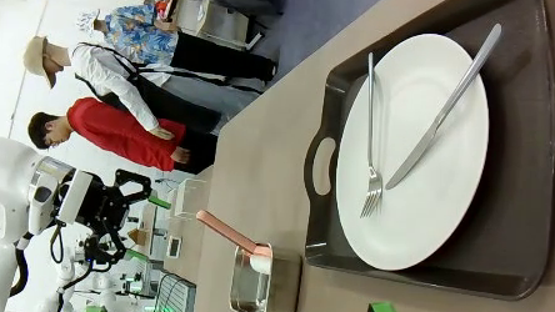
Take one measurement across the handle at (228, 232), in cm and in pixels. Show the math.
Actual span ≈ 11.0 cm
Edges: (197, 212), (255, 250)
Span in pixels = √((255 − 197)² + (250 − 212)²) = 69 px
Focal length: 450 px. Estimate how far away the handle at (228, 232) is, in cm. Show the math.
Depth = focal length × actual span / span in pixels = 450 × 11.0 / 69 = 71.7 cm
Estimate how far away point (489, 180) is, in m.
0.370
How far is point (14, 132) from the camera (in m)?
3.854
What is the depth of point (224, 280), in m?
1.065
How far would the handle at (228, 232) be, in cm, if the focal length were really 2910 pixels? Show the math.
Depth = focal length × actual span / span in pixels = 2910 × 11.0 / 69 = 463.9 cm
